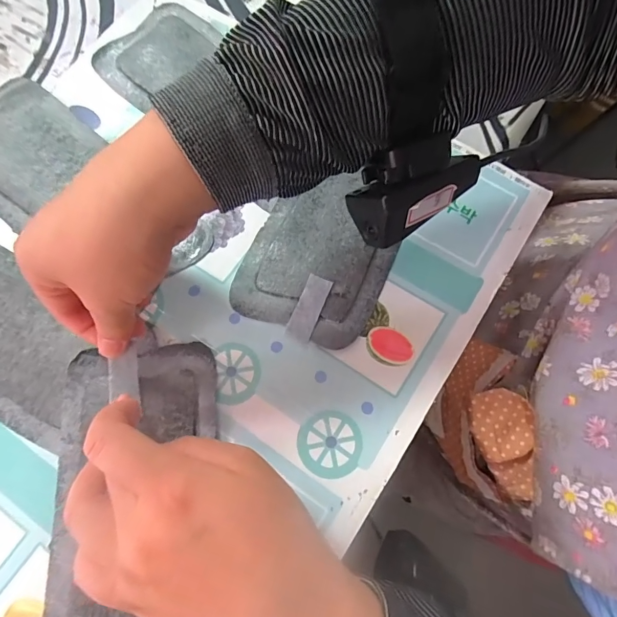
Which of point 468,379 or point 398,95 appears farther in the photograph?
point 468,379

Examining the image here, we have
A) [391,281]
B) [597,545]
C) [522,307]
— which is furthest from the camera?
[522,307]

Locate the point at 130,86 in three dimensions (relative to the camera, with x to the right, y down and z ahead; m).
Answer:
(-0.150, -0.187, 0.339)

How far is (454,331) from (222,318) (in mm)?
160

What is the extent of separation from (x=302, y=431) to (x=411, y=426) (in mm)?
69

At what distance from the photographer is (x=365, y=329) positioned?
0.279m

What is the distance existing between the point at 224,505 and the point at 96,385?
5.45 inches

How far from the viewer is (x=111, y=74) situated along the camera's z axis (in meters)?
0.344

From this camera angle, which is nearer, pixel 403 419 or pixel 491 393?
pixel 403 419

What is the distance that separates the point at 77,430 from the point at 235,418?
0.325ft

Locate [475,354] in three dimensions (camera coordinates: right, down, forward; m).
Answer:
(0.147, 0.040, 0.356)

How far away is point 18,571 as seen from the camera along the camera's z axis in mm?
236

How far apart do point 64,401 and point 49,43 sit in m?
0.316

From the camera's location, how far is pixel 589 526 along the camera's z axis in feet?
0.724

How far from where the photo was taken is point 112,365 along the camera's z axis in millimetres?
254

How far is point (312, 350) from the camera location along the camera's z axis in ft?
0.900

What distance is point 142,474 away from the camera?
0.569 feet

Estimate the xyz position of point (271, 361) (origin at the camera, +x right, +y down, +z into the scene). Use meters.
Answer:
(-0.025, 0.036, 0.272)

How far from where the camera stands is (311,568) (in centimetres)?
18.1

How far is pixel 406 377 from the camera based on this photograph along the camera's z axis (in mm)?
267

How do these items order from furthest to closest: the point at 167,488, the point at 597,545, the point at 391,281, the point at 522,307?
1. the point at 522,307
2. the point at 391,281
3. the point at 597,545
4. the point at 167,488

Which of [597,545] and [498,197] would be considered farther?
[498,197]

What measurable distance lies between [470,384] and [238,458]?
0.749 ft
